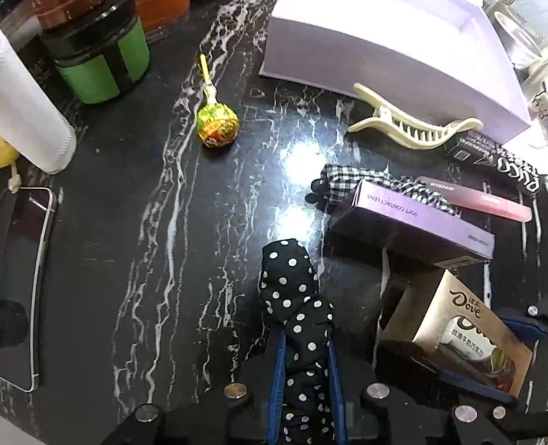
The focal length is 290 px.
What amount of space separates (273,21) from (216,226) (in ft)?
0.452

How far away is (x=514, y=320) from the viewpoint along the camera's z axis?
120 millimetres

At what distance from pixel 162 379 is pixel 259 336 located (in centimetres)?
6.5

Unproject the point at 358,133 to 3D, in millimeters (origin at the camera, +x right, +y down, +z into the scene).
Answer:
(60, -67, 199)

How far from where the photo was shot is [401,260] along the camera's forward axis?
6.90 inches

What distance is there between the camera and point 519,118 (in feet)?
0.524

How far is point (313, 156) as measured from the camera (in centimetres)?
19.0

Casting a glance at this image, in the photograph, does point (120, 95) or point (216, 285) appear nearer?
point (216, 285)

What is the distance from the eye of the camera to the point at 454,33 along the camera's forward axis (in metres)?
0.180

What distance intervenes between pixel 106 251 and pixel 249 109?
0.135 m

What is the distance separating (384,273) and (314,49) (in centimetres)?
15.8

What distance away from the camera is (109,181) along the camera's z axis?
173 mm

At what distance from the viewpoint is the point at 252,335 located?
0.155 m

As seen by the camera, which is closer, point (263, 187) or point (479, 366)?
point (479, 366)

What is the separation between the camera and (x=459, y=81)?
0.157 m

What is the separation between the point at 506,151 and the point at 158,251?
29.0 centimetres

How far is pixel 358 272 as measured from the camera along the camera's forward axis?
170mm

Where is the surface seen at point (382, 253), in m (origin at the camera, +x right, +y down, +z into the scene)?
(0.069, 0.019, 0.175)

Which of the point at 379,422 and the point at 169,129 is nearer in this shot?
the point at 379,422

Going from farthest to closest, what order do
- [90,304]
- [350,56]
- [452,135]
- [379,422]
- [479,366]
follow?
[452,135] > [350,56] > [90,304] > [479,366] > [379,422]

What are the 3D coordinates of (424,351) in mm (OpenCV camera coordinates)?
(73, 61, 117)

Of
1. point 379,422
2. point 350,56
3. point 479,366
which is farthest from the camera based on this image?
point 350,56

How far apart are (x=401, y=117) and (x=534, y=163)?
0.649 ft
